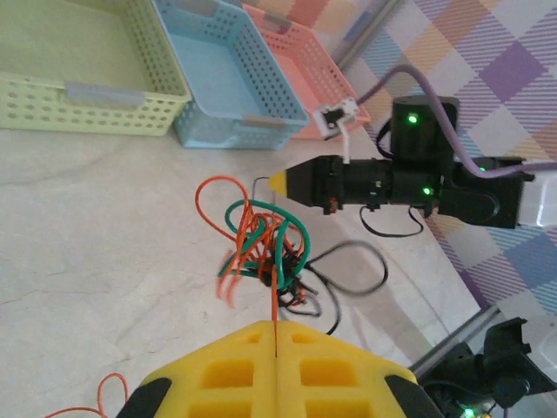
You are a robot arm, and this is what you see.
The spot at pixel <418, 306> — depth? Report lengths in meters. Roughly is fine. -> 0.59 m.
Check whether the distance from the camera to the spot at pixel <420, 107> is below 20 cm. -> No.
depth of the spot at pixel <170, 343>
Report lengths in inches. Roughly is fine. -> 13 in.
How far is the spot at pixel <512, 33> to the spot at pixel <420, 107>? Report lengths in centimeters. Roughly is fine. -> 54 cm.
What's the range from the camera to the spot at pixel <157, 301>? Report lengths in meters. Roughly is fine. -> 0.36 m.
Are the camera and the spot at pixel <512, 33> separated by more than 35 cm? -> Yes.
